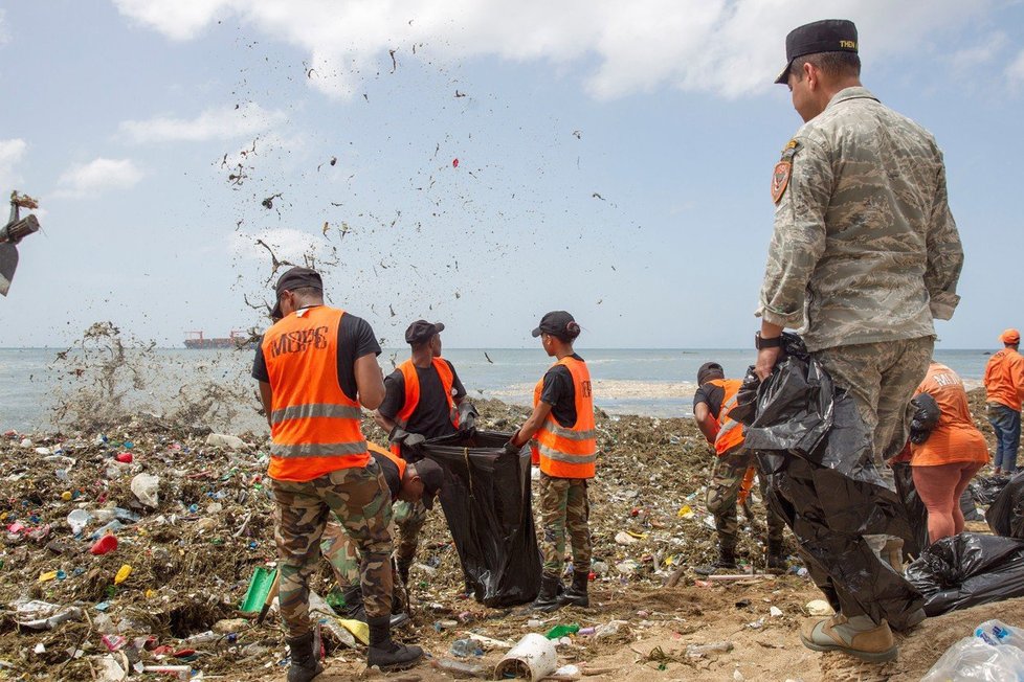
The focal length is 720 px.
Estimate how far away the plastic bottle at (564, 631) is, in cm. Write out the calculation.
Edge pixels: (544, 635), (579, 625)
Real size ~ 20.7 cm
Apparent size = sqrt((579 - 544)**2 + (635 - 625)**2) = 36 px
Distance from the camera = focal length * real size / apparent size = 720 * 20.7 / 36 = 414.0 cm
